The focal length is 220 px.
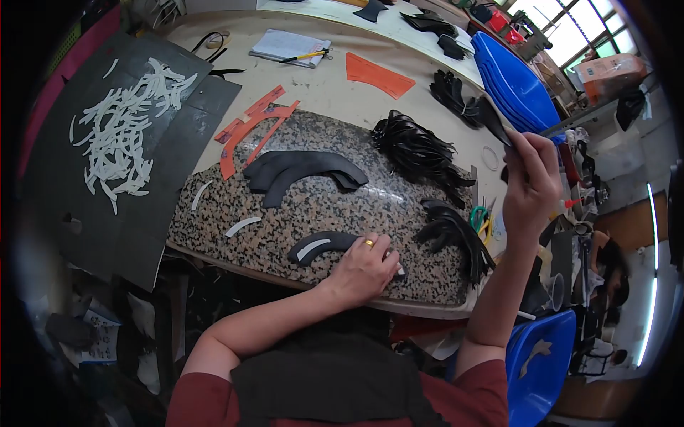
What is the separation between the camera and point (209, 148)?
0.380m

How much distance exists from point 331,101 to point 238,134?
0.232 metres

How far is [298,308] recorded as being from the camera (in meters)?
0.293

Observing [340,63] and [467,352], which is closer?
[467,352]

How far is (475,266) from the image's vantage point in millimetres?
422

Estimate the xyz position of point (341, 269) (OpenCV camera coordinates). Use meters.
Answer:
(-0.013, 0.083, 0.330)

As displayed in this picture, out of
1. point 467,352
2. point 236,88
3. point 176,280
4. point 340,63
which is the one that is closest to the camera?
point 467,352

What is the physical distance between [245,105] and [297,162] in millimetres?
216

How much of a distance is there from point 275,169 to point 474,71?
0.729 meters

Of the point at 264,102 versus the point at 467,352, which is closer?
the point at 467,352

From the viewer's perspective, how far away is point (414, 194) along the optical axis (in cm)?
46.0

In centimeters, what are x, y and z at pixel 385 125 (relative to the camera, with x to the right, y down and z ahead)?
(7.6, -19.3, 44.1)

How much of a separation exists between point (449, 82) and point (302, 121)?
459 mm

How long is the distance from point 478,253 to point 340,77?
1.846ft

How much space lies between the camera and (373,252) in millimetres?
334

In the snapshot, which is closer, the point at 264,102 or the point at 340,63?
the point at 264,102

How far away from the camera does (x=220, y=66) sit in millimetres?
417

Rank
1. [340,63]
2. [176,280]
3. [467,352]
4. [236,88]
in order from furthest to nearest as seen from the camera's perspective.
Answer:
[176,280]
[340,63]
[236,88]
[467,352]

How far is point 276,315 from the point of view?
0.287 meters

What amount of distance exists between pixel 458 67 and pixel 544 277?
0.788 m

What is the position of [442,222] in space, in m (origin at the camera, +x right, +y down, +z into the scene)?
(0.196, 0.016, 0.443)

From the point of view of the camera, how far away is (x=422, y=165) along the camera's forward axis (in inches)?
18.30

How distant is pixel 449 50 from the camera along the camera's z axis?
1.653 feet
